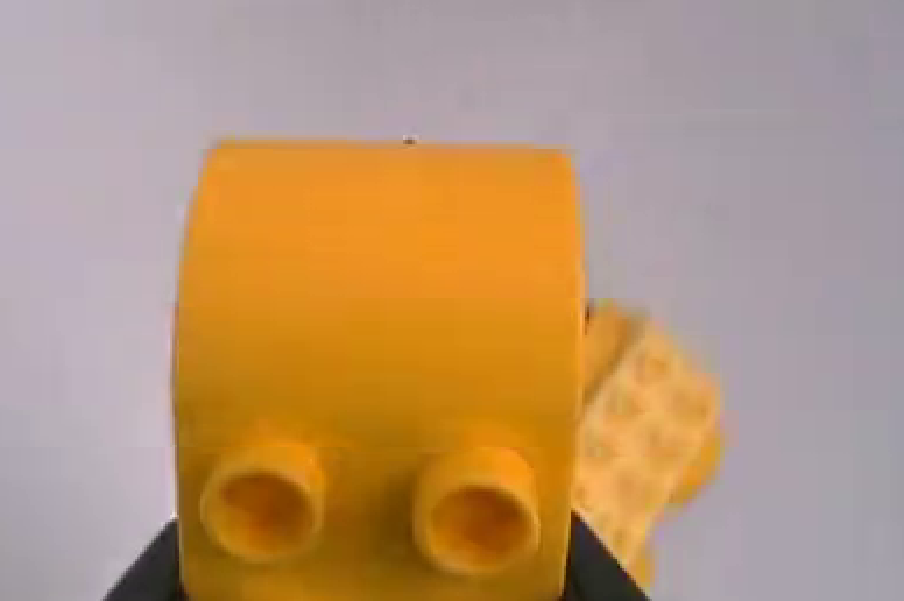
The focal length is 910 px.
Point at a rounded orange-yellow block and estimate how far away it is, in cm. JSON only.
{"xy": [383, 297], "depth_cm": 7.4}
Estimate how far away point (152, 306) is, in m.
0.249
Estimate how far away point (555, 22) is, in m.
0.343
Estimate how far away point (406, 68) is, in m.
0.310
